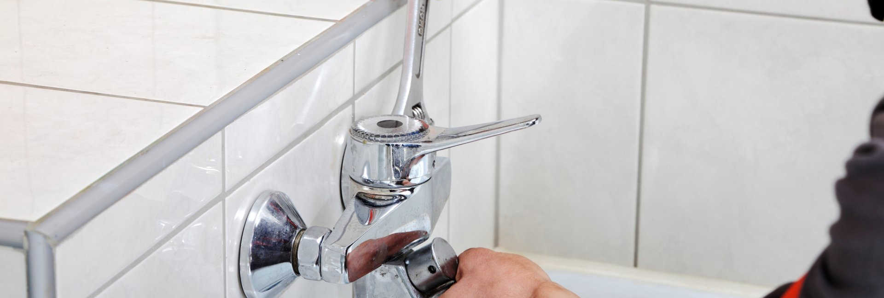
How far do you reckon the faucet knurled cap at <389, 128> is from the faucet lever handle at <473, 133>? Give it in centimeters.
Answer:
6.0
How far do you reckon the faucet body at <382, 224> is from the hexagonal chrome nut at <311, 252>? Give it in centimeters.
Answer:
5.0
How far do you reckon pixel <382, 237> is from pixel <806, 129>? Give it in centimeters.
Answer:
48.5
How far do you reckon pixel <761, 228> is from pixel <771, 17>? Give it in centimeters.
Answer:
19.4
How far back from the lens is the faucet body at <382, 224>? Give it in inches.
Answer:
30.8
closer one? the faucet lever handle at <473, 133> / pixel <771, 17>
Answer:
faucet lever handle at <473, 133>
